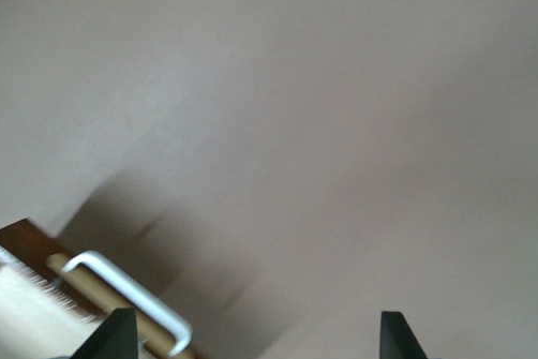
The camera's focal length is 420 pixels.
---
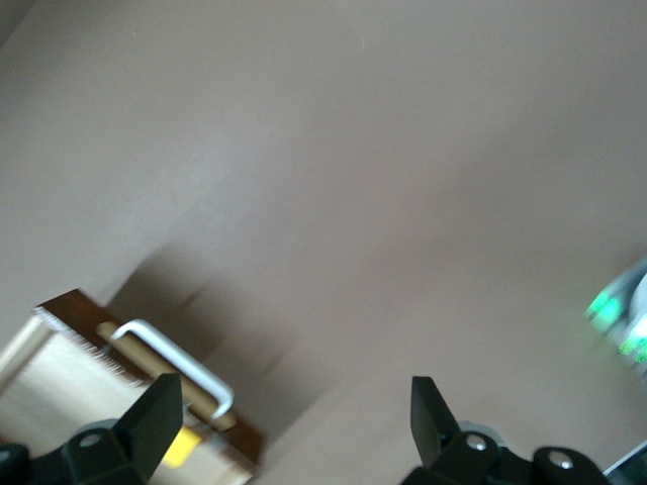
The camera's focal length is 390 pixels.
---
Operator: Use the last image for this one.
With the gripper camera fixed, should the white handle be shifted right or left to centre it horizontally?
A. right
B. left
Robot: A. right
